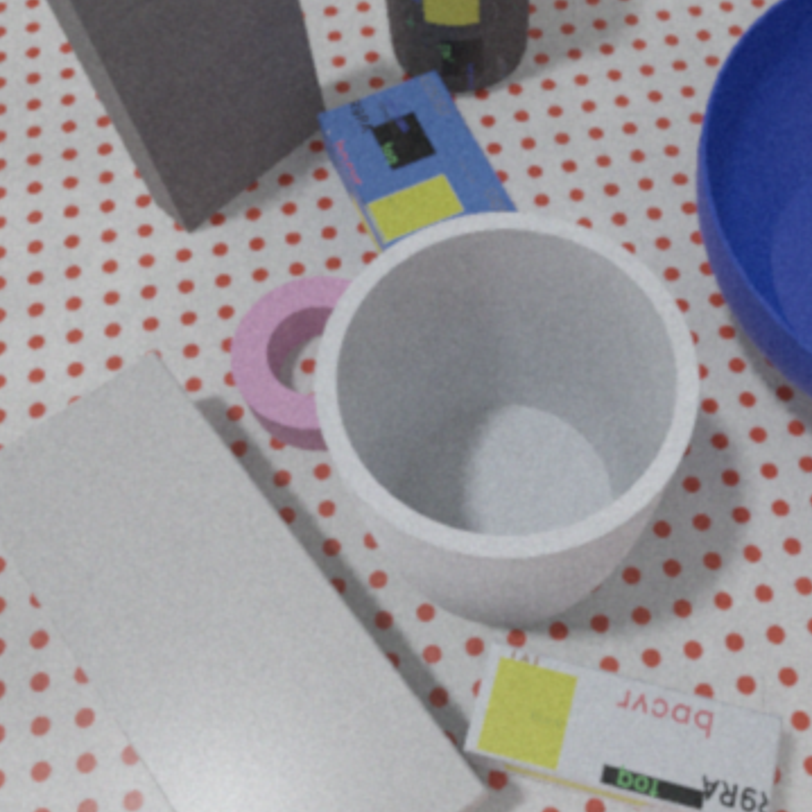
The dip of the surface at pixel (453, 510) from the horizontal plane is 0 deg.
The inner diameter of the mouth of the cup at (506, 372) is 78 mm.
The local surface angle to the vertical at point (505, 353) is 4 deg.
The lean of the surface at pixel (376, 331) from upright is 1 deg.
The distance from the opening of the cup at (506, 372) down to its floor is 91 mm.
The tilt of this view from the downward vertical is 25 deg.
